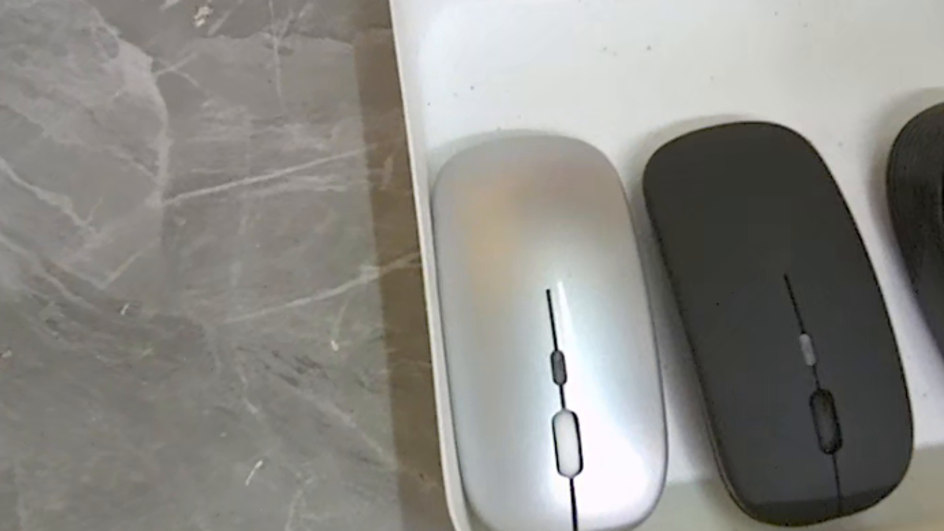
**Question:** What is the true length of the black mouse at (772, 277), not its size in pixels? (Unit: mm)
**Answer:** 109

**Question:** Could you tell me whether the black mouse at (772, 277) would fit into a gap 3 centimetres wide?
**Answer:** No.

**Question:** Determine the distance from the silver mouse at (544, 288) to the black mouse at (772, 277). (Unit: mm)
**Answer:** 64

